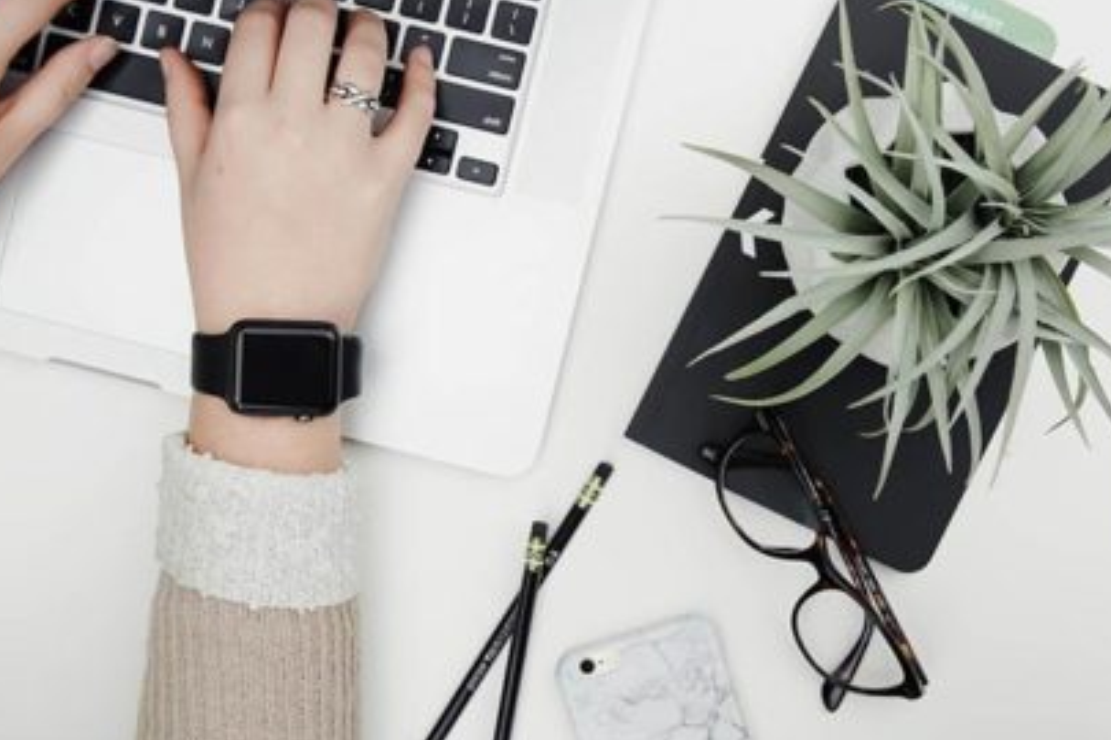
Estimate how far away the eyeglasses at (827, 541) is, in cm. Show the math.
Edge pixels: (755, 412), (908, 700)
Real span ~ 16.1 cm
Span in pixels = sqrt((908 - 755)**2 + (700 - 412)**2) = 326 px
Focal length ~ 1440 px
Distance = focal length * real span / span in pixels = 1440 * 16.1 / 326 = 71.1 cm
